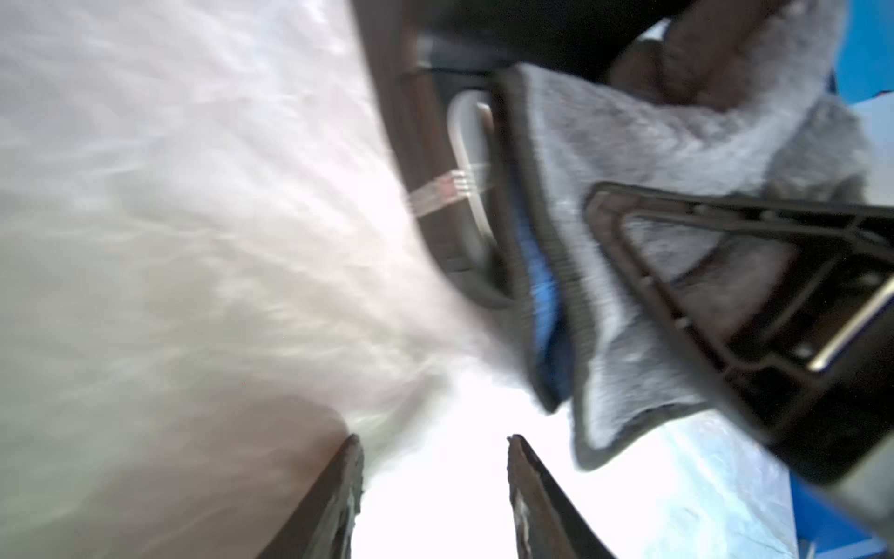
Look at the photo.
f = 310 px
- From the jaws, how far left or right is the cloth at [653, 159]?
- Measured sideways from the fingers, the position of the cloth at [653, 159] is 2.5 inches to the right.
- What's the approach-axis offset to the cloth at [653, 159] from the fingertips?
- The approach depth from the fingertips to the cloth at [653, 159] is about 1.4 inches.
